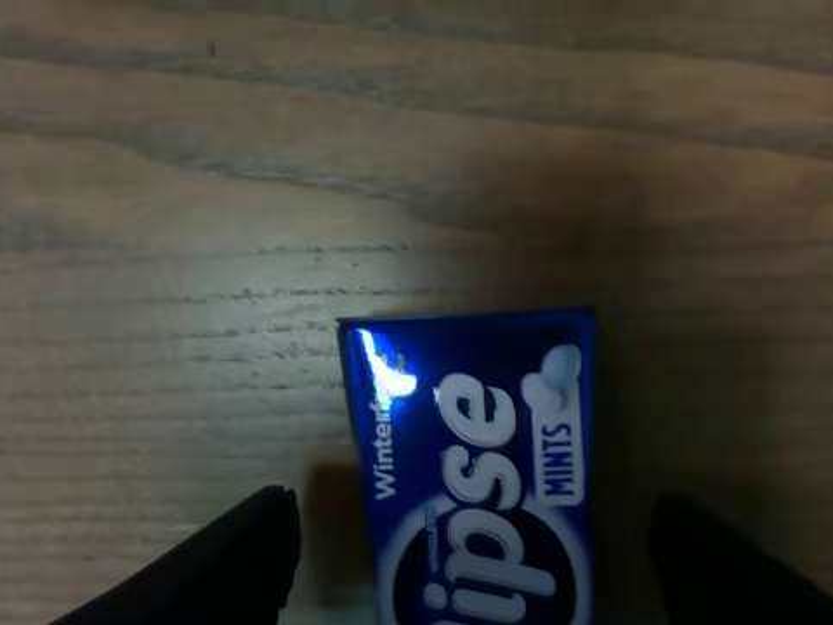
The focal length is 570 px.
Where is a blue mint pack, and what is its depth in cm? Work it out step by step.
Position in the image: (471, 436)
Opposite edges: (361, 467), (590, 467)
Size in pixels = 590 − 361 = 229 px
True size ≈ 3.3 cm
Depth = focal length × true size ÷ size in pixels = 570 × 3.3 ÷ 229 = 8.2 cm
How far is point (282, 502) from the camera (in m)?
0.089
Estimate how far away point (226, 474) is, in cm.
10.3
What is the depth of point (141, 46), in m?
0.102
